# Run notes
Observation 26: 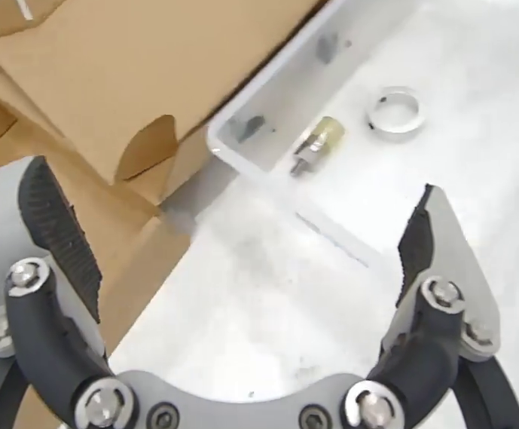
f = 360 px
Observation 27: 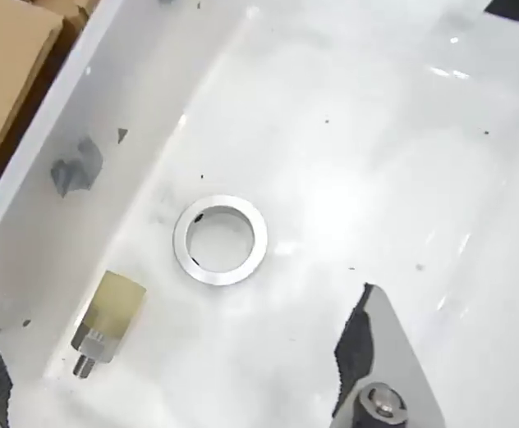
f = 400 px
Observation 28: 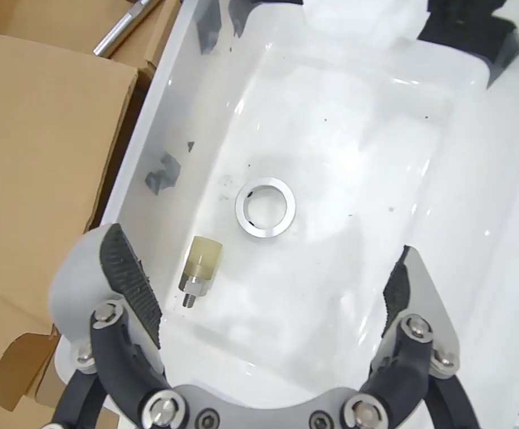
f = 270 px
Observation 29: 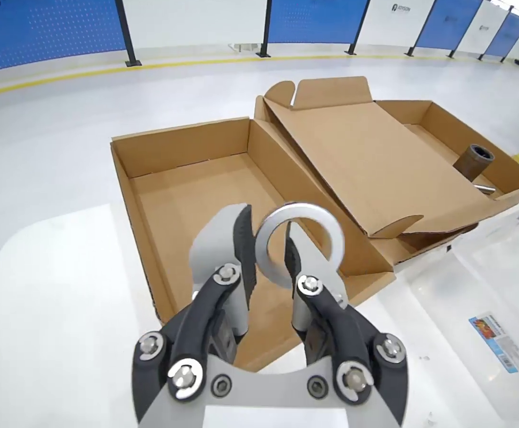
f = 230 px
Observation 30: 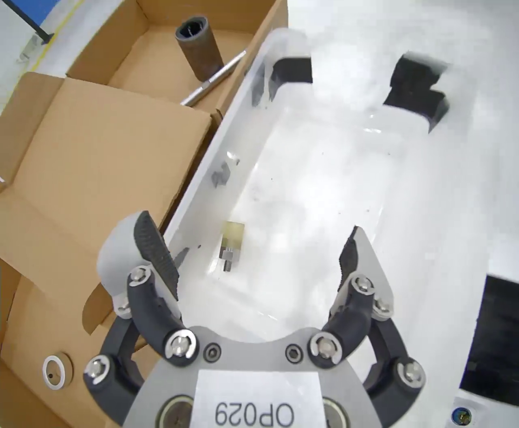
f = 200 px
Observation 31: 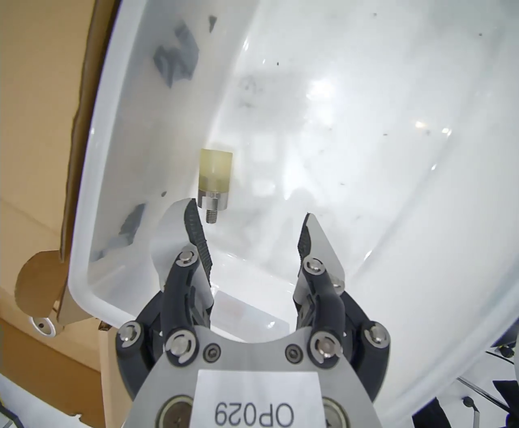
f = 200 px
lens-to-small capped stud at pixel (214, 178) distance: 14.7 centimetres
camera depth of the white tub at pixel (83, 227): 8.7 centimetres
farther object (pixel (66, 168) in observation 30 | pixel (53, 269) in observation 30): pixel (66, 168) in observation 30
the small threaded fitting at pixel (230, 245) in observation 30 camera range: 22.7 centimetres
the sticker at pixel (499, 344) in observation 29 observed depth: 24.3 centimetres
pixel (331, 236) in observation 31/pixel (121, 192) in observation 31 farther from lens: pixel (331, 236) in observation 31
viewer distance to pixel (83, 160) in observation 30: 25.8 centimetres
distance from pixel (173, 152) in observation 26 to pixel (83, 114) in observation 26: 10.5 centimetres
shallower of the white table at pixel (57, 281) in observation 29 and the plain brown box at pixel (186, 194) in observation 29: the white table
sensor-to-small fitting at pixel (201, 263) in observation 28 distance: 21.7 centimetres
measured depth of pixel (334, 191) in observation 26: 30.9 centimetres
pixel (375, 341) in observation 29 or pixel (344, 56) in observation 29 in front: pixel (375, 341) in observation 29
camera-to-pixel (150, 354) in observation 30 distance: 20.9 centimetres
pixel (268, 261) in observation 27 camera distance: 21.9 centimetres
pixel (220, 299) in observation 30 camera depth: 23.5 centimetres
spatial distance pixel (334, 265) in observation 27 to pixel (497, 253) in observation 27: 7.9 centimetres
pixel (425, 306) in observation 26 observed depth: 8.5 centimetres
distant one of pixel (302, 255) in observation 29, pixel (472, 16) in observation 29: pixel (472, 16) in observation 29
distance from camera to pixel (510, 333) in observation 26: 25.2 centimetres
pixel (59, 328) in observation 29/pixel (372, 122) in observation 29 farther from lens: pixel (372, 122) in observation 29
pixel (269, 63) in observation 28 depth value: 24.8 centimetres
